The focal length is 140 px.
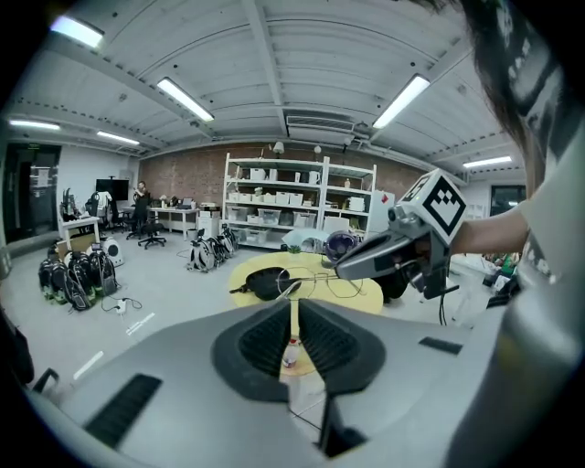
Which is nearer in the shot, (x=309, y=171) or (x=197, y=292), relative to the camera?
(x=197, y=292)

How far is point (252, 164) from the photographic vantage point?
2.664 metres

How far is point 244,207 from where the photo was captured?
2.672m

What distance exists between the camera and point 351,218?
280.7 centimetres

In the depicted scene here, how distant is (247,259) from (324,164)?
7.284 ft

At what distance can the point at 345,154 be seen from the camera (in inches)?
114.37

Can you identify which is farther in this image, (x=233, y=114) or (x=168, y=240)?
(x=168, y=240)

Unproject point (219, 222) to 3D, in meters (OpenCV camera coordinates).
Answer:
(-1.709, -0.222, 2.954)

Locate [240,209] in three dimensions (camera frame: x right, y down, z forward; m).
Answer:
(-1.061, -0.450, 2.638)

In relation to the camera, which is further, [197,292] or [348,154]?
[348,154]

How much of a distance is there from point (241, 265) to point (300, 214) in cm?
203.8

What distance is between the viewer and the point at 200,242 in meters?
1.675

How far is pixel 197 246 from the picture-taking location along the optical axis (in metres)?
1.628

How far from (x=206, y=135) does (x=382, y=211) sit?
444.5 centimetres

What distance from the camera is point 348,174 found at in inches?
106.93

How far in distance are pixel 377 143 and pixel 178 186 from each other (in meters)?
5.485

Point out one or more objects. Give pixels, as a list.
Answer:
- glasses (345,285)

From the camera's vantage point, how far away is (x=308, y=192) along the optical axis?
3.023 m
